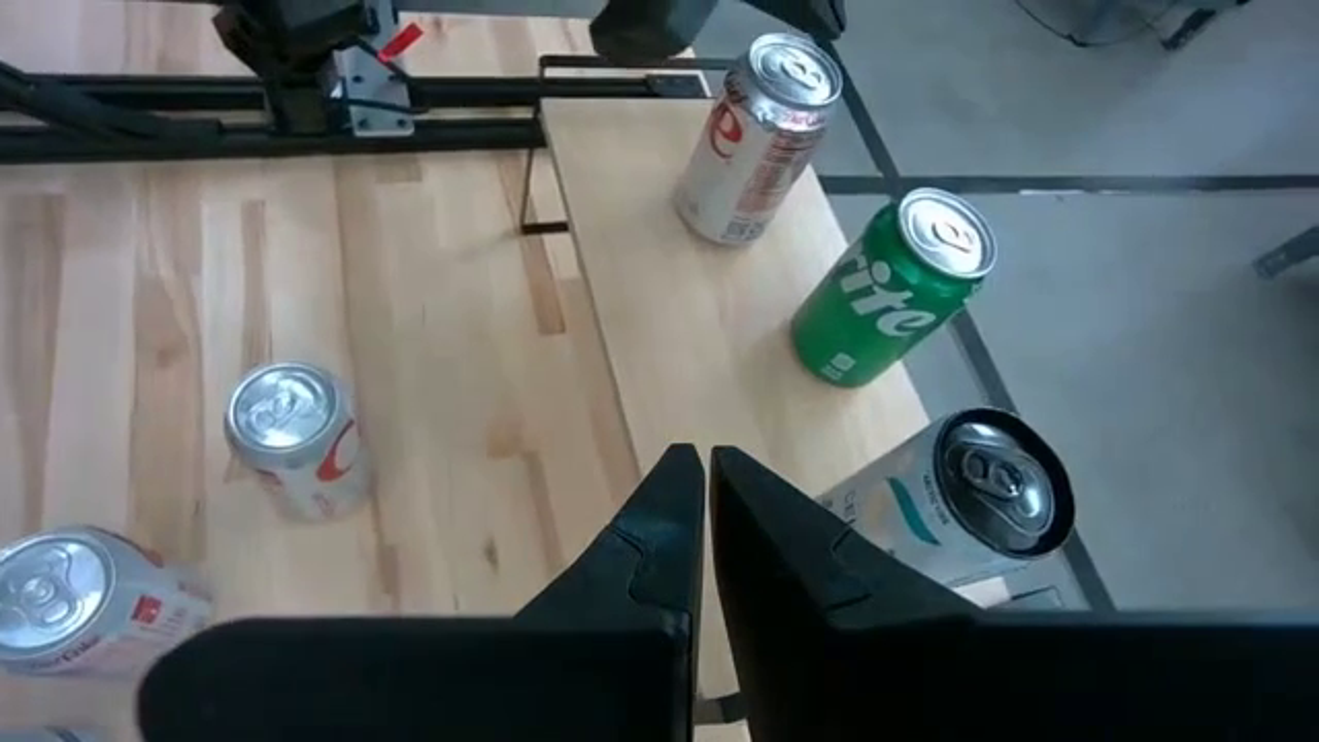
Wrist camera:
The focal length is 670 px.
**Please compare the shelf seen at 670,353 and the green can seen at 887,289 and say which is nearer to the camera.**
The green can is the nearer one.

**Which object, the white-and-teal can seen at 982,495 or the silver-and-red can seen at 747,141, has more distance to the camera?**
The silver-and-red can, it's more distant.

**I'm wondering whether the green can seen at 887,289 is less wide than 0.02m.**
no

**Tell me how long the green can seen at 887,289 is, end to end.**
It comes to about 12.6cm.

